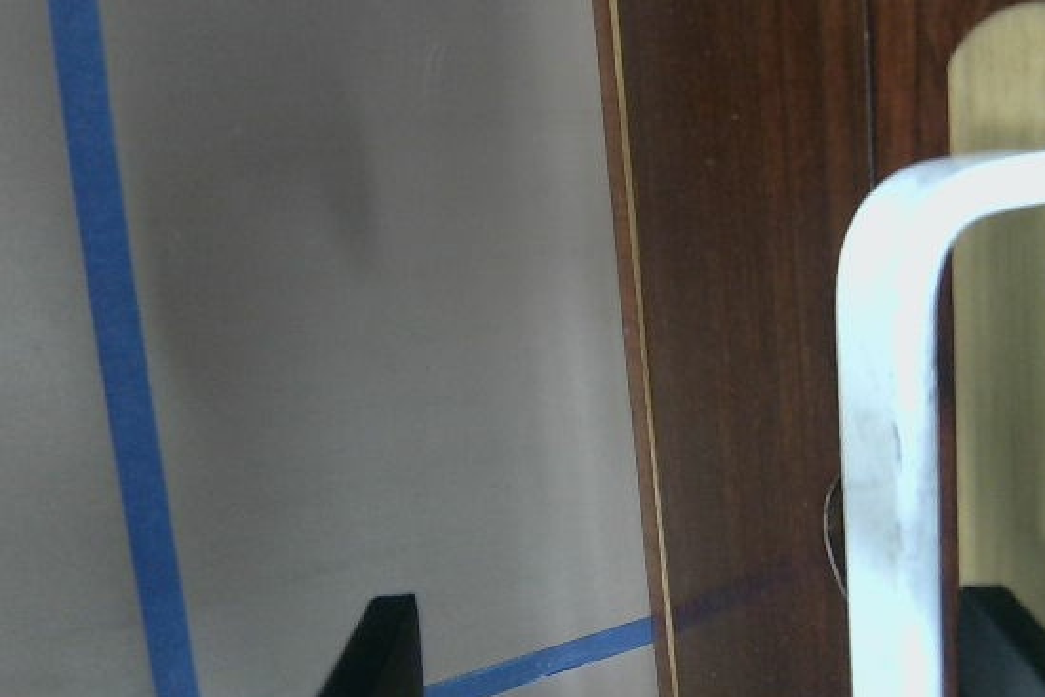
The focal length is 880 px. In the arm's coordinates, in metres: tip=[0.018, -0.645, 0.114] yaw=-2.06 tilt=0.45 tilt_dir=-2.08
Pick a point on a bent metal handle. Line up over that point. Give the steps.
Bent metal handle: pixel (889, 442)
Going straight down, the gripper lands at: (489, 447)
Offset right in the picture: about 0.011 m
Offset up in the picture: about 0.040 m
Picture right, in the arm's axes = (cos(yaw), sin(yaw)) = (cos(-2.06), sin(-2.06)) = (-0.470, -0.883)
Picture up, in the arm's axes = (-sin(yaw), cos(yaw)) = (0.883, -0.470)
Move = offset right * picture right + offset up * picture up = 0.011 * (-0.470, -0.883) + 0.040 * (0.883, -0.470) = (0.030, -0.029) m
Target = tip + move = (0.018, -0.645) + (0.030, -0.029) = (0.048, -0.674) m
Length of the move = sqrt(0.030^2 + (-0.029)^2) = 0.042 m
Lined up before moving (within 0.02 m)? 0.042 >= 0.02, so no
